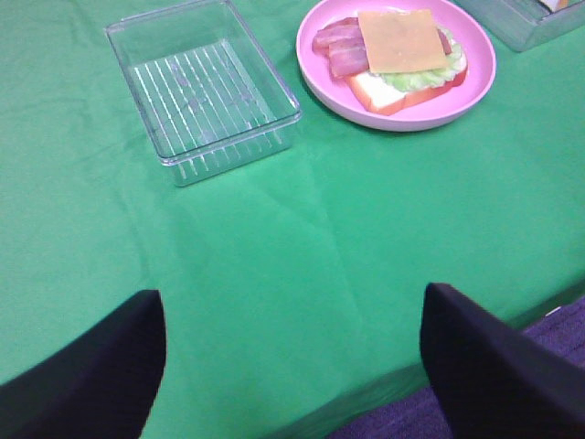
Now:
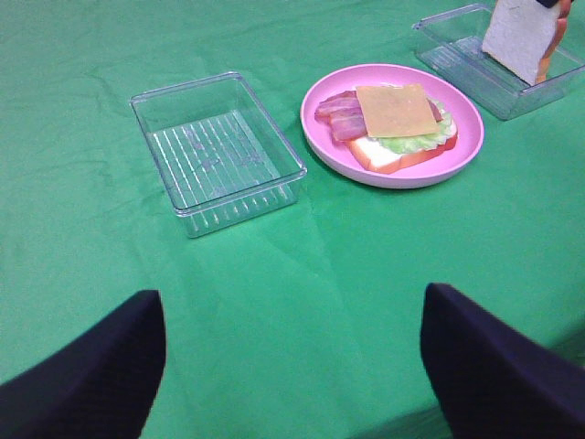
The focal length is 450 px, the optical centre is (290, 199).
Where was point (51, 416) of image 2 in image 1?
on the gripper
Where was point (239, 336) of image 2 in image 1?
[232, 290]
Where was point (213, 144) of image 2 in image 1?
[200, 80]
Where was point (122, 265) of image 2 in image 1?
[108, 216]
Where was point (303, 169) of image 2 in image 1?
[299, 111]
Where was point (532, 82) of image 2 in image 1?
[553, 8]
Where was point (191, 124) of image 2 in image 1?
[175, 56]
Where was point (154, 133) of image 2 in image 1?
[135, 67]
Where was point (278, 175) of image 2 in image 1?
[272, 116]
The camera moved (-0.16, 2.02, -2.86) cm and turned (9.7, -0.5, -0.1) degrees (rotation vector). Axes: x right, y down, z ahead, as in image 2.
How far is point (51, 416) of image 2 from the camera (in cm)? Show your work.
Match in image 1: it moves with the camera, so can't triangulate
Depth by eye ≈ 6.6 cm
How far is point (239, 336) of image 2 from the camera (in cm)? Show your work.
Match in image 1: (232, 290)
Lens distortion: small
Corrected for the turn = (232, 290) rotated by (-9.7, 0.5, 0.1) degrees = (233, 373)
Disparity in y = 373 − 336 = 37 px
Pixels from centre = 373 − 199 = 174 px
Depth = (focal length × move down − pixels from centre × move ahead) / disparity = (450 × 2.02 − 174 × (-2.86)) / 37 = (909 − (-497.64)) / 37 = 1406.64 / 37 = 38.0 cm
